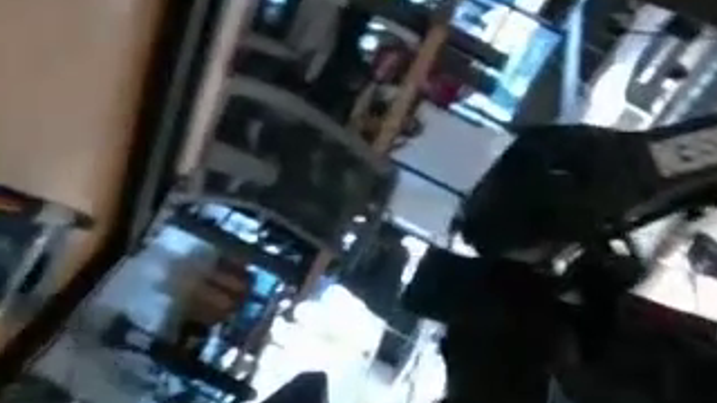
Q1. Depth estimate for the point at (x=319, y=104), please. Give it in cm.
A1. 225.1cm.

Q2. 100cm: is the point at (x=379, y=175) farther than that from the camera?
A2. Yes.

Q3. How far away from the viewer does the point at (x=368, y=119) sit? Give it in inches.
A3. 89.8in.

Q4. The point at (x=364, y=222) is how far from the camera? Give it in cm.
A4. 239.5cm.

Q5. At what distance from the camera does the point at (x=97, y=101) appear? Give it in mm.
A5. 453mm.

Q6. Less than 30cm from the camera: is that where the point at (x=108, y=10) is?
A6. No.

